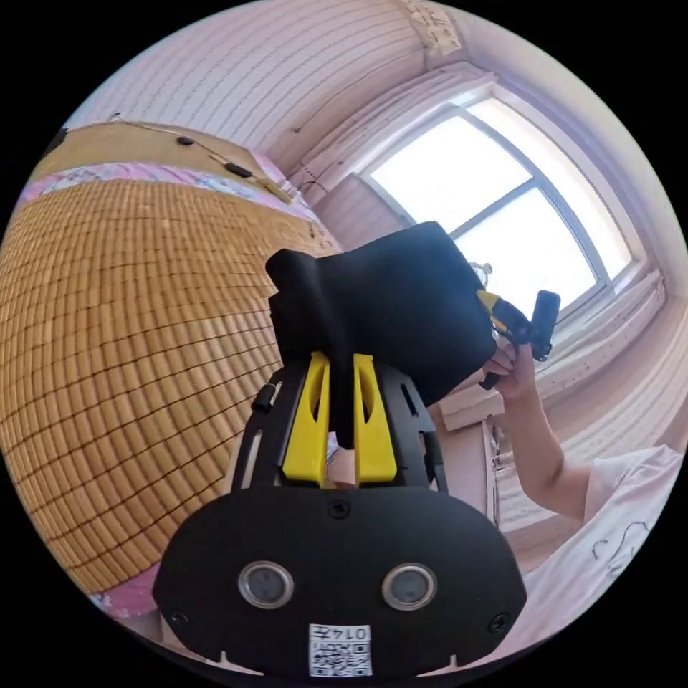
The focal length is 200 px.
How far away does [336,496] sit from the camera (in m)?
0.049
